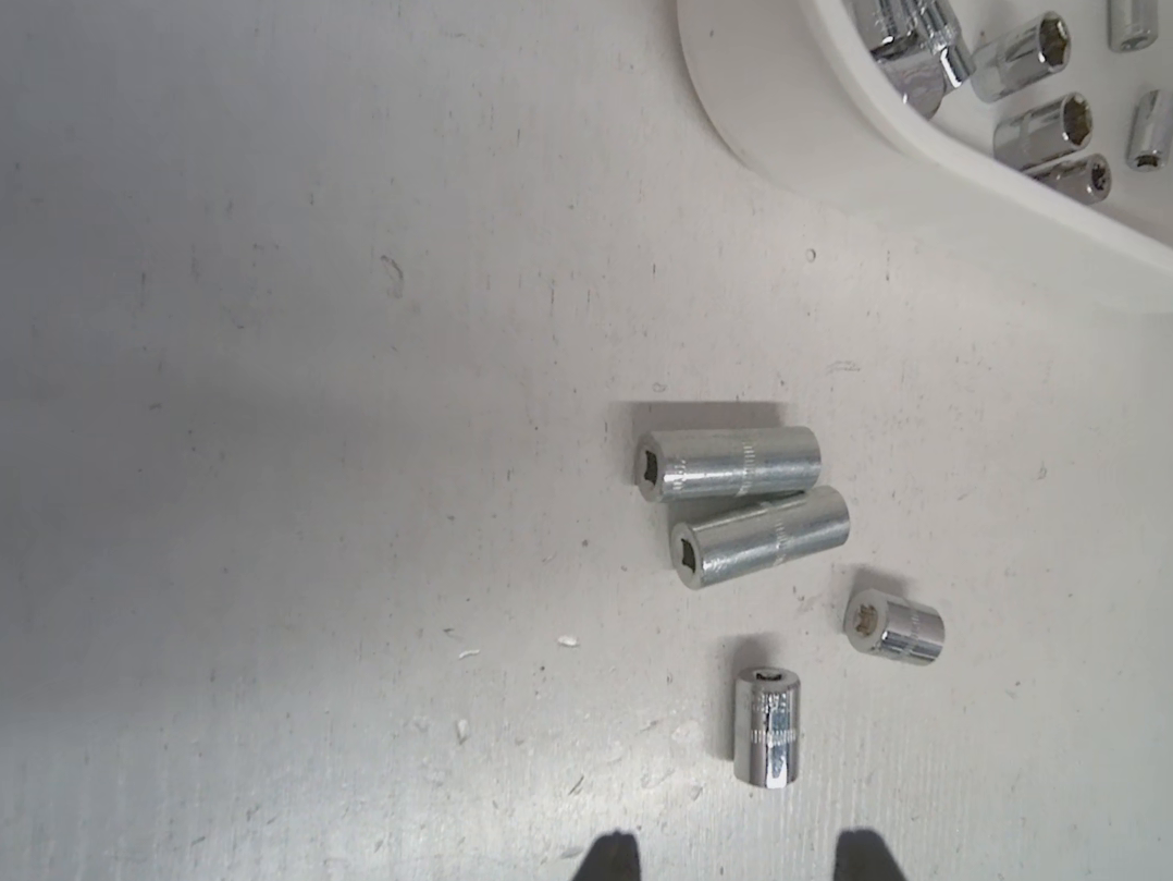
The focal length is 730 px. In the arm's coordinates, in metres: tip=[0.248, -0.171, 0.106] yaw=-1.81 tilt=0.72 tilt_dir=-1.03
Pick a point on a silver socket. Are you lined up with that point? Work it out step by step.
Silver socket: pixel (766, 460)
Spot straight below the gripper: (488, 664)
Error right in the image ≈ 0.067 m
Error up in the image ≈ 0.043 m
Image right, in the arm's axes = (cos(yaw), sin(yaw)) = (cos(-1.81), sin(-1.81)) = (-0.237, -0.972)
Image up, in the arm's axes = (-sin(yaw), cos(yaw)) = (0.972, -0.237)
Move = error right × image right + error up × image up = 0.067 × (-0.237, -0.972) + 0.043 × (0.972, -0.237) = (0.026, -0.075) m
Goal = tip + move = (0.248, -0.171) + (0.026, -0.075) = (0.274, -0.246) m
Distance to move = √(0.026² + (-0.075)²) = 0.079 m
Lined up (within 0.02 m)? 0.079 ≥ 0.02, so no
